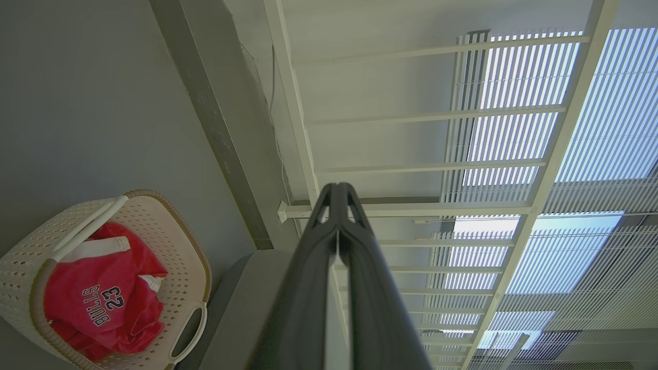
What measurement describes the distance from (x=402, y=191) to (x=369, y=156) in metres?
0.23

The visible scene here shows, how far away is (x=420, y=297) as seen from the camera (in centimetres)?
140.7

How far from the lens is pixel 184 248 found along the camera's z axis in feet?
1.60

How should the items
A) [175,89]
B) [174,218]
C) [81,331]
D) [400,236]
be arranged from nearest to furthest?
1. [81,331]
2. [174,218]
3. [175,89]
4. [400,236]

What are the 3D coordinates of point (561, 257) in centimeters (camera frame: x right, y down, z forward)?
(123.0, 42.8, 127.2)

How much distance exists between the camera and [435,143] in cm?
104.9

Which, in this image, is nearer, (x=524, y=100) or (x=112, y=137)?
(x=112, y=137)

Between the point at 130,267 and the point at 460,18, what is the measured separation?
3.468 ft

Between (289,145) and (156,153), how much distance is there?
621 mm

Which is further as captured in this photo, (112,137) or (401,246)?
(401,246)

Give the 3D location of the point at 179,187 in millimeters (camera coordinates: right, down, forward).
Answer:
(-378, 28, 635)

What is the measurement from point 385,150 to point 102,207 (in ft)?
3.24

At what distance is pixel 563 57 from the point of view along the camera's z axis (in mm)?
745

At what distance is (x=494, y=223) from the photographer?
1091 mm

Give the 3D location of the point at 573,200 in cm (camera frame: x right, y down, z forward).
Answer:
(110.7, 10.6, 109.0)

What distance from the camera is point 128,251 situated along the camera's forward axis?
42.5cm

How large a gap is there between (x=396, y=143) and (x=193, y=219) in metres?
0.82

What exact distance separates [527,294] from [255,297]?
65.05 inches

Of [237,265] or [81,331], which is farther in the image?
[237,265]

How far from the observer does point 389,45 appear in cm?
85.3

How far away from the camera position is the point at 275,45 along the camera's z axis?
28.10 inches

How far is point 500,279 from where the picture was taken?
3.859 ft

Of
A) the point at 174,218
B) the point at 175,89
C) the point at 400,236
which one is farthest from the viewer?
the point at 400,236
